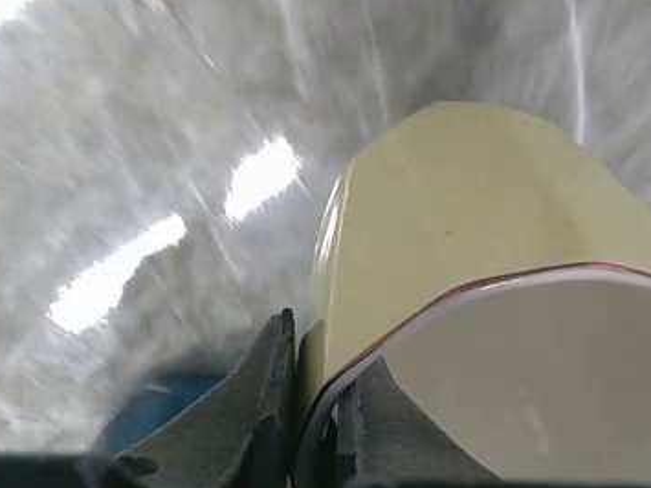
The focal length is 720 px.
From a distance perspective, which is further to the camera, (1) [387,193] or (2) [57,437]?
(2) [57,437]

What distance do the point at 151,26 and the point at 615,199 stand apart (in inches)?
7.08

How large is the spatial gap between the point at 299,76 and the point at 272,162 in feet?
0.11

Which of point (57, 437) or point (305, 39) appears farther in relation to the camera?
point (57, 437)

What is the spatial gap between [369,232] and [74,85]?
16.4 centimetres

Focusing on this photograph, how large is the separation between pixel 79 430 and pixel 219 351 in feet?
0.23

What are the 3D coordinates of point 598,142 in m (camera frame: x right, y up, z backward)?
(0.113, 0.042, -0.292)

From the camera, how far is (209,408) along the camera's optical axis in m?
0.10

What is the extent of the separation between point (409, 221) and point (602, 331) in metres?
0.05

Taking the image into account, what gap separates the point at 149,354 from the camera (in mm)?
300

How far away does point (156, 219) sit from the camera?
27.8cm

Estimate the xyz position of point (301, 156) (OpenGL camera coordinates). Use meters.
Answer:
(-0.009, 0.033, -0.276)

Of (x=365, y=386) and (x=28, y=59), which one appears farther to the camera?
(x=28, y=59)

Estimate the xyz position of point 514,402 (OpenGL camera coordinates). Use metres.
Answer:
(0.043, -0.036, -0.160)

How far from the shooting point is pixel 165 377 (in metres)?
0.30

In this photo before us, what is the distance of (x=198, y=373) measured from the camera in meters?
0.31

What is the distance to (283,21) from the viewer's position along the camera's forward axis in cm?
25.6

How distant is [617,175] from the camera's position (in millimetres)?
299

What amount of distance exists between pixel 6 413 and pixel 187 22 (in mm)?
177

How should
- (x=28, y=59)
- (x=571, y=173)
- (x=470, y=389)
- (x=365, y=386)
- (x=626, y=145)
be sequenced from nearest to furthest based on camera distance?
(x=365, y=386), (x=571, y=173), (x=470, y=389), (x=28, y=59), (x=626, y=145)

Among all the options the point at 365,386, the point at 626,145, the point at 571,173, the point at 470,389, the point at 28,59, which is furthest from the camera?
the point at 626,145

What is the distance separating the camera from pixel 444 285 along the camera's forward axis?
103mm

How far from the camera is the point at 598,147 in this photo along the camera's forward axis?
292mm
